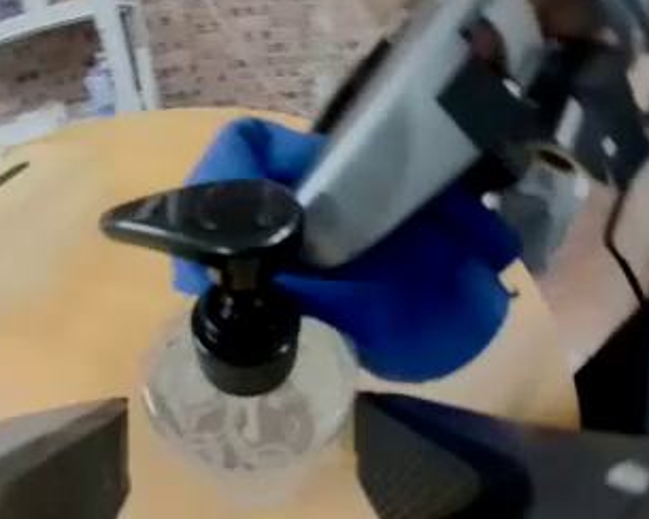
Q1. Need to know if point 69,241 is further from the camera than point 347,58.
A1. No

Q2. does point 71,377 exceed 10 inches in distance from the camera
A2. No

Q3. Can you tell me whether point 154,173 or point 67,458 is closer to the camera?
A3. Point 67,458 is nearer the lens.

Q4. How far away does point 79,52 sit from the point where this was shot?
A4. Somewhere near 36.9 inches.

Q5. How far from the camera would you say point 188,511 is?
A5. 5.1 inches or so.

